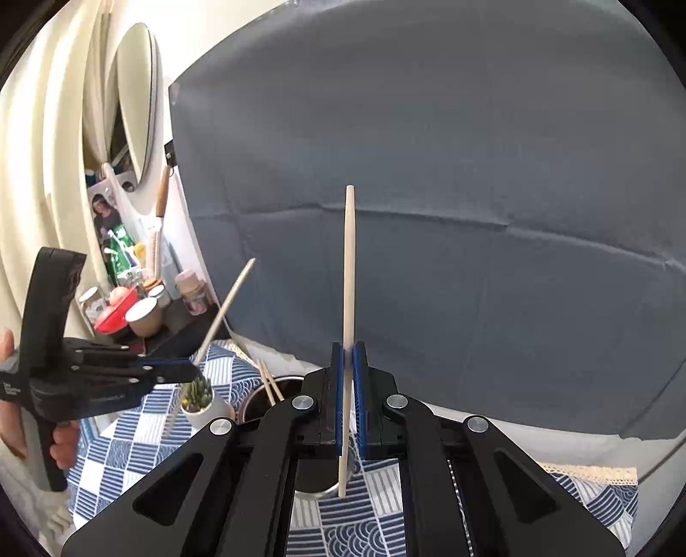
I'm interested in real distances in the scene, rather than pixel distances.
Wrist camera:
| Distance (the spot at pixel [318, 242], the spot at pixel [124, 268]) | 90.1 cm |
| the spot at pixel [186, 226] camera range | 53.0 cm |
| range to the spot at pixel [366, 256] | 30.9 cm |
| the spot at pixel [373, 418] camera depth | 7.4 cm |
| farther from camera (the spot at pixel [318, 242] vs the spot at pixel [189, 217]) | The spot at pixel [189, 217] |
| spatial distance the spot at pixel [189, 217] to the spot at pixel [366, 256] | 42.7 cm |
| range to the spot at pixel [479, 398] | 32.2 cm |
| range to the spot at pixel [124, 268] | 75.3 cm |
